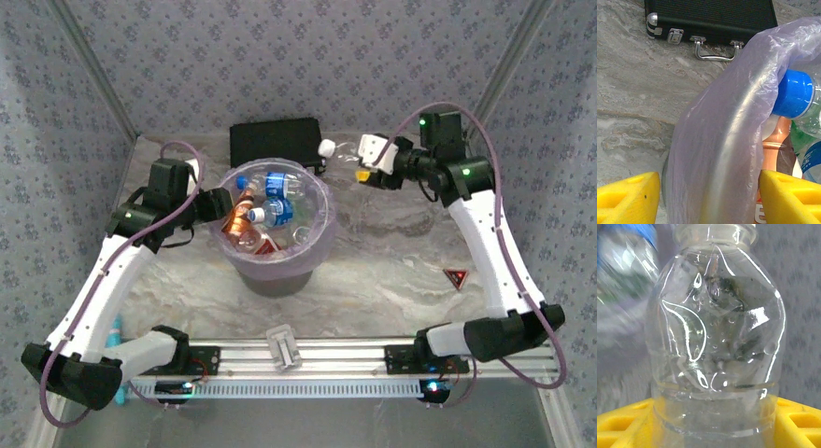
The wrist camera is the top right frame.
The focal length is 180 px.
The bin located at (x=734, y=126) — how much sideways and how much up or down to line up? No need to be exact. right by 1 cm, then up by 3 cm
Checking: how far is the bin located at (x=734, y=126) from my camera right now? No need to be exact. roughly 8 cm
